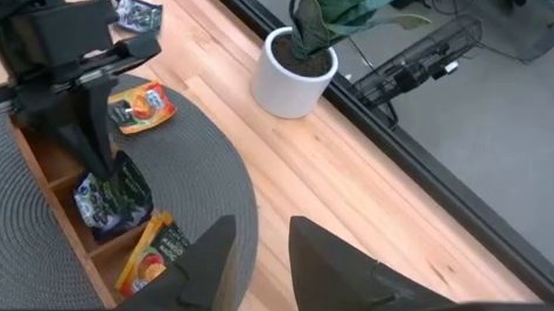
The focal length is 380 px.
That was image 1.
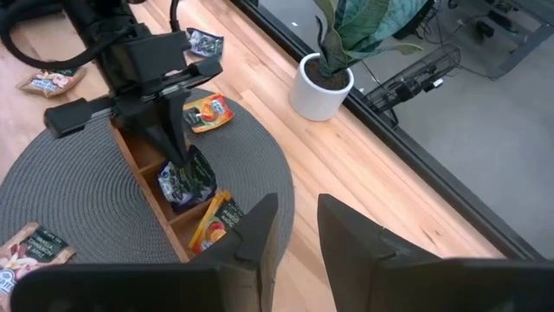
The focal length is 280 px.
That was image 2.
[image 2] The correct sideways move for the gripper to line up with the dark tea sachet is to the left.
